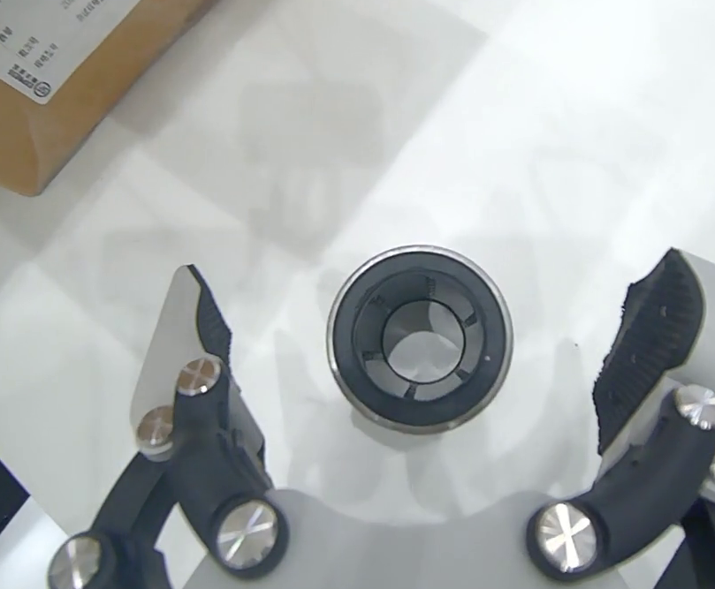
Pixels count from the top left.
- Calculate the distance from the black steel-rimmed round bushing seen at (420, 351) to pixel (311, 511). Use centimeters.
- 12.3 centimeters
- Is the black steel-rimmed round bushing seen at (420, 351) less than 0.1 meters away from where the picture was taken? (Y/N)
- N
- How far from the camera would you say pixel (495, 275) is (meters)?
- 0.183 meters
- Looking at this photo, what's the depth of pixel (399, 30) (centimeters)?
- 20.7 centimeters
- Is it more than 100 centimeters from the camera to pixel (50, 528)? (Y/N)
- N
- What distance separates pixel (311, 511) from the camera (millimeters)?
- 66 millimeters
